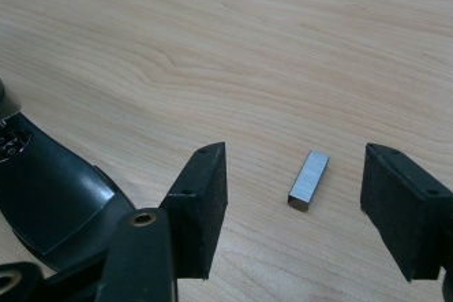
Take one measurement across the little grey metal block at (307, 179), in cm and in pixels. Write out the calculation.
Physical size ≈ 3.8 cm
Endpoints: (295, 208), (319, 152)
Size in the image = sqrt((319 - 295)^2 + (208 - 152)^2) = 61 px
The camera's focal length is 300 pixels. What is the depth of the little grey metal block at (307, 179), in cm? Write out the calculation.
Distance = focal length * physical size / size in the image = 300 * 3.8 / 61 = 18.7 cm
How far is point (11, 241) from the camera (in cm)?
16.0
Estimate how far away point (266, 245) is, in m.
0.16
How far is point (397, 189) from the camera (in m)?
0.08
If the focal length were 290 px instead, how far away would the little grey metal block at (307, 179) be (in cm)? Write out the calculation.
Distance = focal length * physical size / size in the image = 290 * 3.8 / 61 = 18.1 cm
